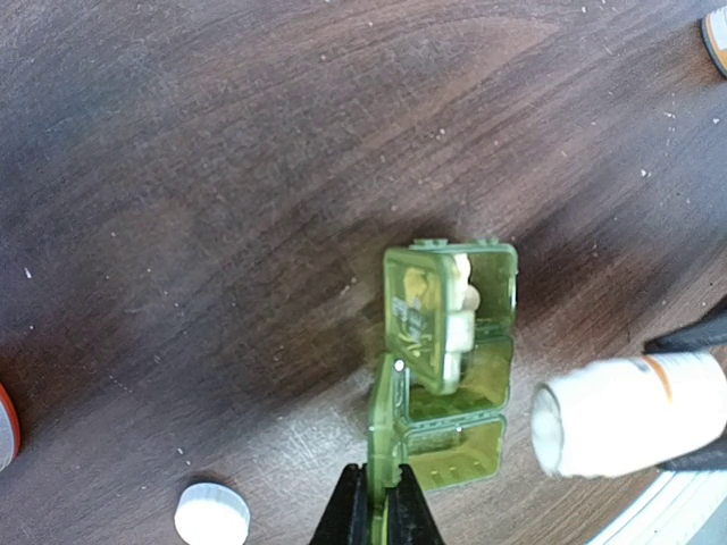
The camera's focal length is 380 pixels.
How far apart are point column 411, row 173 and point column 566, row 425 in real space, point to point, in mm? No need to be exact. My estimate is 97 mm.
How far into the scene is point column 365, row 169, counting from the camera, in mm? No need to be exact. 131 mm.
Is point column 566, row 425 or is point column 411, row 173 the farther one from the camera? Point column 411, row 173, I'd say.
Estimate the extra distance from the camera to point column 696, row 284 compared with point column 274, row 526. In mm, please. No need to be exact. Looks like 33 mm.
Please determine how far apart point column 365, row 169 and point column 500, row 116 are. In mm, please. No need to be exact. Looks like 61 mm.
